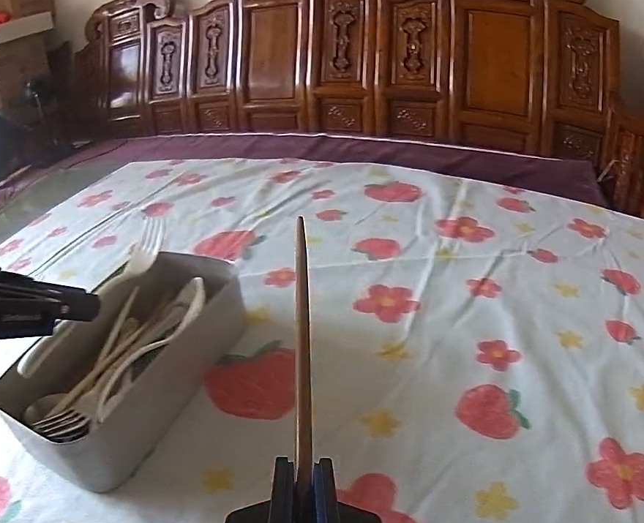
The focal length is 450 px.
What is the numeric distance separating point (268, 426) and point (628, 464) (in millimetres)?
254

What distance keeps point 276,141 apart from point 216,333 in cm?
105.6

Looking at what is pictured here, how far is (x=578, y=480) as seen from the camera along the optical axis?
0.227m

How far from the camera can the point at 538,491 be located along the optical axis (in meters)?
0.225

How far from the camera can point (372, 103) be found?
4.295 feet

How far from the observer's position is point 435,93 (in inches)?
48.15

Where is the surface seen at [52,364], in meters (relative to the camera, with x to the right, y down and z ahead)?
(-0.218, 0.074, 0.311)

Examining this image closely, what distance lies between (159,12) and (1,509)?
1.786 metres

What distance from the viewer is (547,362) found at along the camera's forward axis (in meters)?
0.321

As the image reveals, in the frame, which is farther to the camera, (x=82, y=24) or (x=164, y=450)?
(x=82, y=24)

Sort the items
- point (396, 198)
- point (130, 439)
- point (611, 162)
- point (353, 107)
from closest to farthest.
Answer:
point (130, 439) < point (396, 198) < point (611, 162) < point (353, 107)

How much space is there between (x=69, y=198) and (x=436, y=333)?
2.409 ft

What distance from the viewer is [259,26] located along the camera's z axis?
138.2 cm

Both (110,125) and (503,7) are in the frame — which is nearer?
(503,7)

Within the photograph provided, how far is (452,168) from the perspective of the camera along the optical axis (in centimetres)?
102.6

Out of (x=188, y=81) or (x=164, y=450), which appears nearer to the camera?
(x=164, y=450)

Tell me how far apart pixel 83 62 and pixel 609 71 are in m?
2.021

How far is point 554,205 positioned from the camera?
58.8 centimetres

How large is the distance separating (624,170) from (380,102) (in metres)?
0.719

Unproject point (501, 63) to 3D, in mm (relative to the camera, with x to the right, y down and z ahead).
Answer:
(497, -583, 1118)

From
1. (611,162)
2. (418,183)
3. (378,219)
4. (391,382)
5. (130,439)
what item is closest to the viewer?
(130,439)

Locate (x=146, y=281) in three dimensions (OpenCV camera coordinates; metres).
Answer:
(-0.164, 0.014, 0.404)

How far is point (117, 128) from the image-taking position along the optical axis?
5.747ft
